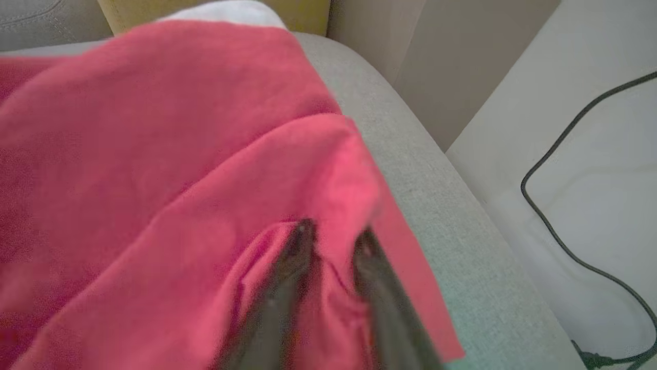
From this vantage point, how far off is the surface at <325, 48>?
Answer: 28.3 centimeters from the camera.
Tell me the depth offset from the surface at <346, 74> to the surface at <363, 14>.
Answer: It's 8.7 centimeters farther away.
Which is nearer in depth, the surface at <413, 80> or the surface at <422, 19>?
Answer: That would be the surface at <422, 19>.
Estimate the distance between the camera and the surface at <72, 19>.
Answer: It's roughly 31.0 centimeters from the lens.
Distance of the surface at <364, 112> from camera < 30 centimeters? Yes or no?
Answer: yes
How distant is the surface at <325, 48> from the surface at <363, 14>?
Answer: Roughly 11.7 centimeters in a straight line.
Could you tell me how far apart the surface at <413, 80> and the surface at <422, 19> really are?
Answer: ~7.4 centimeters
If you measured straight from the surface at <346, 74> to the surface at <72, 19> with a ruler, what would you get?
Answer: I'd say 38.0 centimeters.
